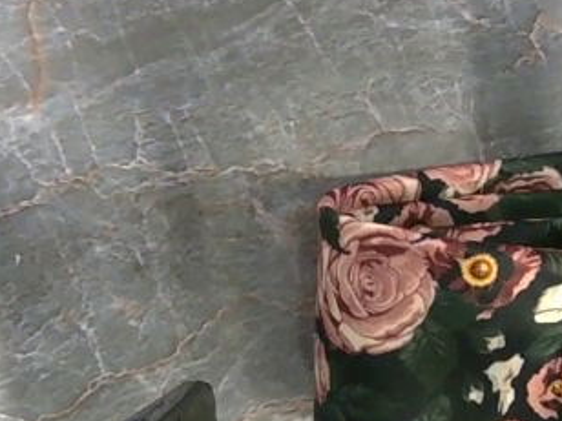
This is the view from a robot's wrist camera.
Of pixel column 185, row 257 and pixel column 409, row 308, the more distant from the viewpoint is pixel column 185, row 257.
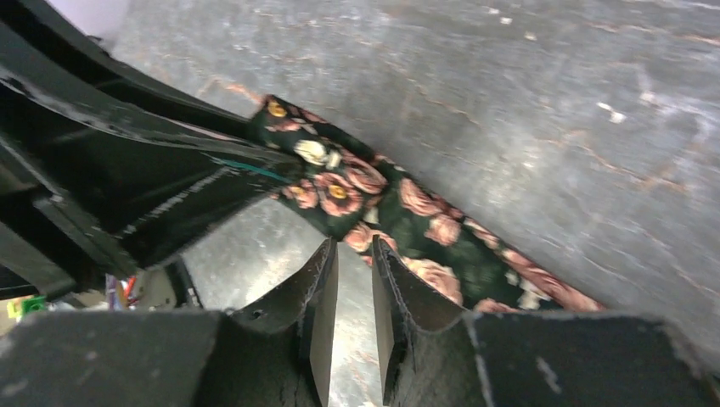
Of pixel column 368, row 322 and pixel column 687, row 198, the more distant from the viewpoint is pixel column 368, row 322.
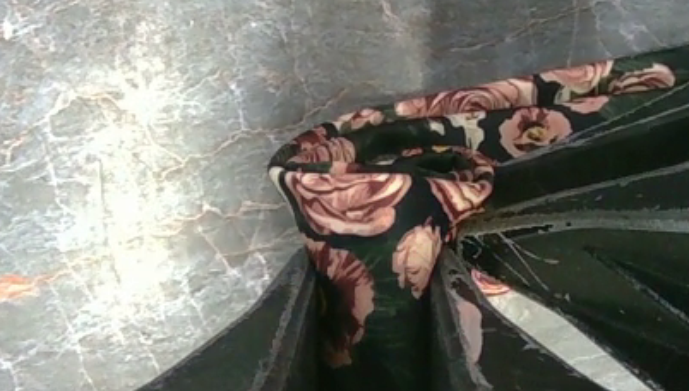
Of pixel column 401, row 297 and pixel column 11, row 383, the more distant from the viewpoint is pixel column 11, row 383.
